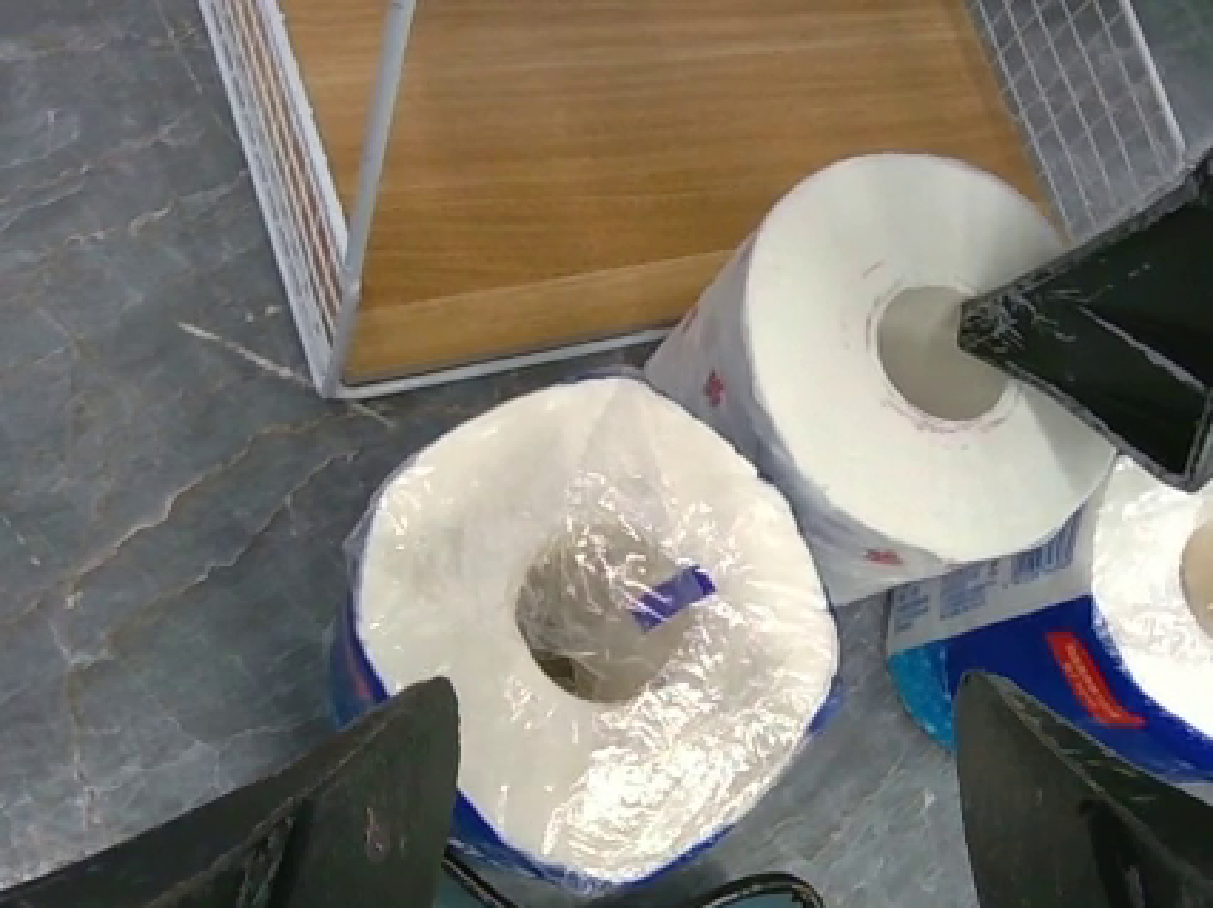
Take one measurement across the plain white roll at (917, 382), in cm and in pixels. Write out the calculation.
Physical span ≈ 10.7 cm
Opposite edges: (773, 209), (1044, 536)
Span in pixels = √((1044 - 773)² + (536 - 209)²) = 425 px
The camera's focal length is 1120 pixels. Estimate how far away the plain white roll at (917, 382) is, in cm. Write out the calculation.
Depth = focal length × physical span / span in pixels = 1120 × 10.7 / 425 = 28.2 cm
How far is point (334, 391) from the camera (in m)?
0.332
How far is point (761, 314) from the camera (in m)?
0.269
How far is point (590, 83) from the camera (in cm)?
38.6
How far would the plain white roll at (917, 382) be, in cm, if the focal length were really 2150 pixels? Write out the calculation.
Depth = focal length × physical span / span in pixels = 2150 × 10.7 / 425 = 54.1 cm
